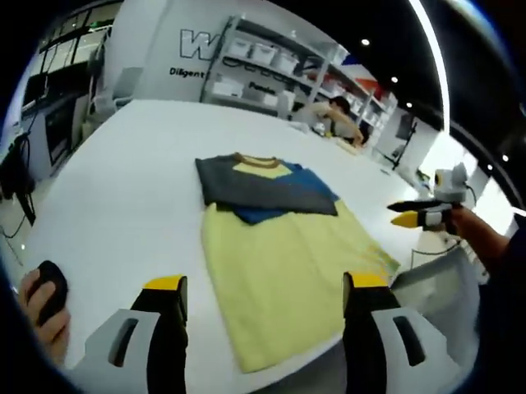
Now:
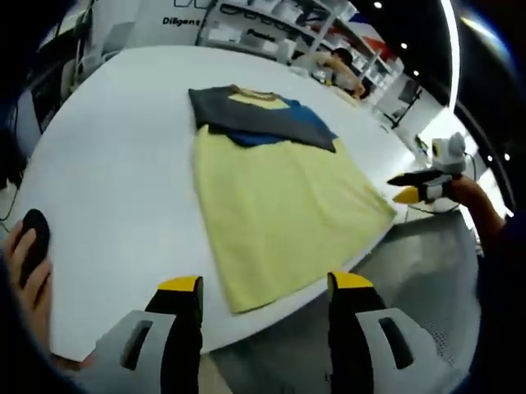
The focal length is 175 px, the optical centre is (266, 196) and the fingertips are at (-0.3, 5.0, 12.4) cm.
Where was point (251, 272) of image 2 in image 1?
[258, 337]
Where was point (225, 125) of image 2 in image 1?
[231, 202]
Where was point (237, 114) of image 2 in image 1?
[242, 189]
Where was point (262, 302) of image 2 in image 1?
[269, 362]
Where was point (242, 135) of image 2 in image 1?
[247, 212]
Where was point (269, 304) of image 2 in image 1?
[275, 364]
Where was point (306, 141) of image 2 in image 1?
[308, 210]
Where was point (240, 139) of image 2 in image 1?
[246, 215]
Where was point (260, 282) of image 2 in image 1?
[267, 345]
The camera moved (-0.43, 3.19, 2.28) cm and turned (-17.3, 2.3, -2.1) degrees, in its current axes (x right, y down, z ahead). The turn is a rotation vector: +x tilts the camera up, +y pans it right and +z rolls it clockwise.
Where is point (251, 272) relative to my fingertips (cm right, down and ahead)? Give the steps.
Same point in image 1: (258, 337)
Lens distortion: too large to triangulate
Depth ≈ 15.2 cm
Right of the camera ≈ -1.4 cm
Down from the camera ≈ 7.1 cm
Offset = (right, down, depth) - fingertips = (-1.4, 7.1, 15.2) - (-0.3, 5.0, 12.4) = (-1.1, 2.1, 2.8) cm
Would the fingertips close on that exact spot? no
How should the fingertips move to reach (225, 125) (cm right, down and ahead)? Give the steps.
Same point in image 1: (231, 202)
Lens distortion: too large to triangulate
Depth ≈ 24.2 cm
Right of the camera ≈ -6.1 cm
Down from the camera ≈ -10.5 cm
Offset = (right, down, depth) - fingertips = (-6.1, -10.5, 24.2) - (-0.3, 5.0, 12.4) = (-5.8, -15.5, 11.8) cm
Would the fingertips close on that exact spot? no
